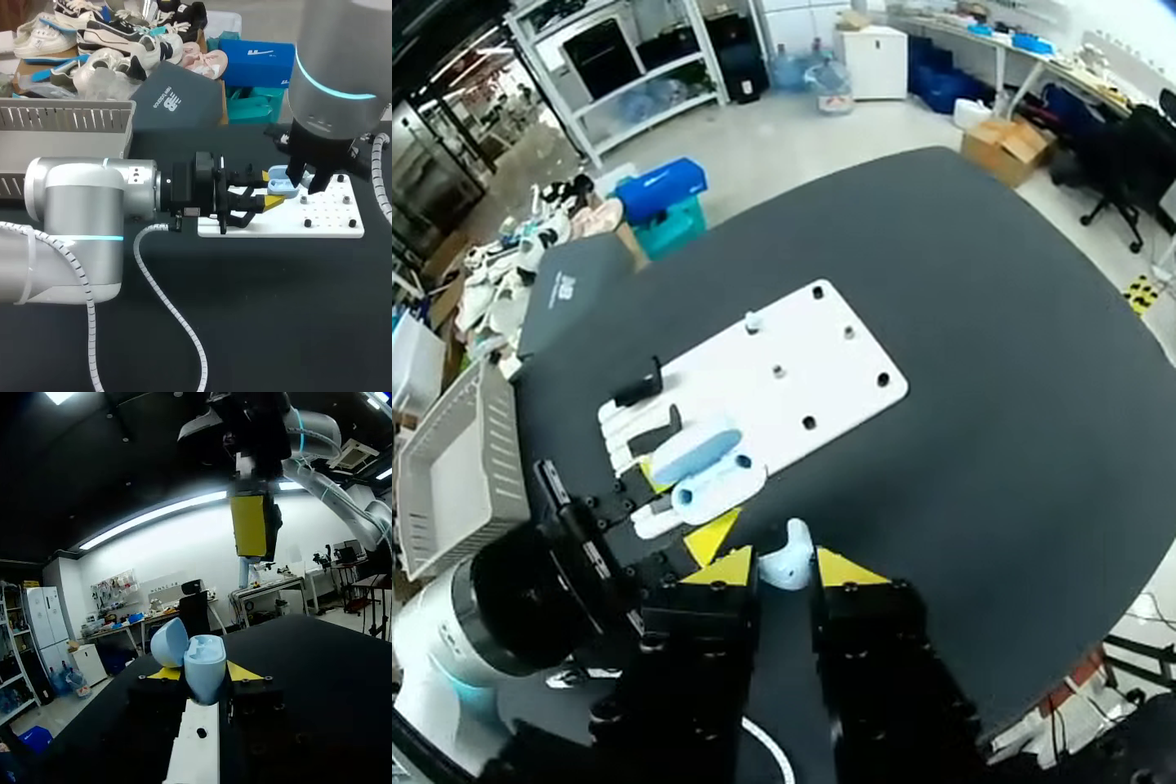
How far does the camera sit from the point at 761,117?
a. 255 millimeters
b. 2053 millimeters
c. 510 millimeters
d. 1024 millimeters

b.

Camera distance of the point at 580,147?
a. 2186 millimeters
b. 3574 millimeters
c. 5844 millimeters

a.

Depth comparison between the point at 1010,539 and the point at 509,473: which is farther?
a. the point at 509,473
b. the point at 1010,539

a.

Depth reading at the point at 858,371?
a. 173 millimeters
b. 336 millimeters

b.

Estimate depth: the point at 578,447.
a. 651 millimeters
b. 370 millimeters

b.

